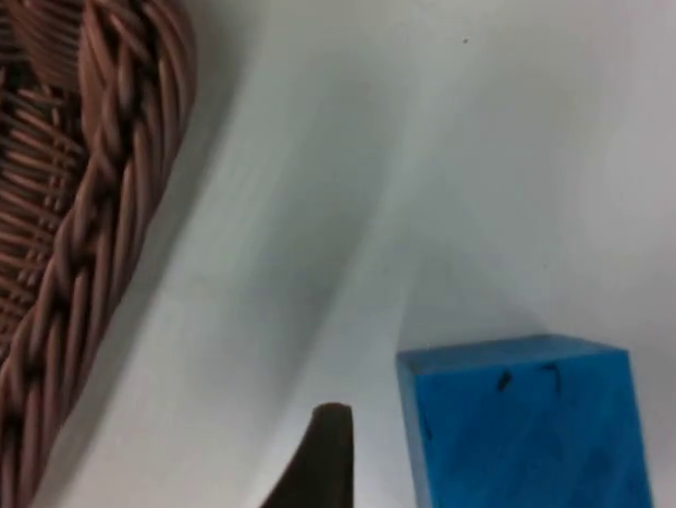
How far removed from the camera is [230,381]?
0.196 metres

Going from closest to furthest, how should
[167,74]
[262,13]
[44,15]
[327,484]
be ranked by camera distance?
[327,484]
[167,74]
[44,15]
[262,13]

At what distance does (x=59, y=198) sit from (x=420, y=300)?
0.352ft

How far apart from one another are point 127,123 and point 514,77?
12.2cm

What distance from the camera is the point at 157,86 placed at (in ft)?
0.453

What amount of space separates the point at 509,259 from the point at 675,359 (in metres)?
0.057

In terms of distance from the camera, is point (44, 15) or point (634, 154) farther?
point (634, 154)

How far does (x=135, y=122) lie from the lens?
0.448 ft

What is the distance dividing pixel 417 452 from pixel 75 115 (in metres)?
0.130

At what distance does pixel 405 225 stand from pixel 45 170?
0.341 feet

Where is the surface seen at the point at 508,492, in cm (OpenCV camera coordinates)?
(3.8, 5.3, 14.7)

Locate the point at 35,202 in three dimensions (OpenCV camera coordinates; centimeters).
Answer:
(-8.4, -1.4, 18.7)

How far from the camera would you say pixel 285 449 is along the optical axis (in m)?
0.195

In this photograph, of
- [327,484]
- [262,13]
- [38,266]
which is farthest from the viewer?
[262,13]

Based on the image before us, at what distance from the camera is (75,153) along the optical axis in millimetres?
188

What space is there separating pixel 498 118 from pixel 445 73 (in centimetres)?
2.1

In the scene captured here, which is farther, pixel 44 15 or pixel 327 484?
pixel 44 15

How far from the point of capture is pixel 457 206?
0.663 ft

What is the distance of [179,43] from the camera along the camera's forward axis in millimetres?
139

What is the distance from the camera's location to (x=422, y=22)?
207 millimetres

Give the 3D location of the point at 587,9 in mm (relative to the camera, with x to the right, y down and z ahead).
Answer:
(77, -75, 208)

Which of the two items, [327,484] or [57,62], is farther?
[57,62]

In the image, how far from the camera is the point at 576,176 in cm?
20.4
